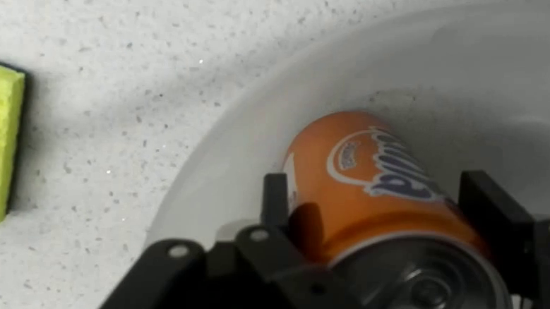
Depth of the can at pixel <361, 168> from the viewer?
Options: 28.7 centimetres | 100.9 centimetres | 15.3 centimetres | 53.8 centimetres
15.3 centimetres
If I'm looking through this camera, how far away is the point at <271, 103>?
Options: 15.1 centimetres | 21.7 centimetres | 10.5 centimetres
21.7 centimetres
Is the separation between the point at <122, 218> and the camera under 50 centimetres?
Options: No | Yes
Yes
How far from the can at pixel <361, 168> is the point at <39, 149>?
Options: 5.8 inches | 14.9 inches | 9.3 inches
5.8 inches
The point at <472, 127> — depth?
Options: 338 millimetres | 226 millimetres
226 millimetres
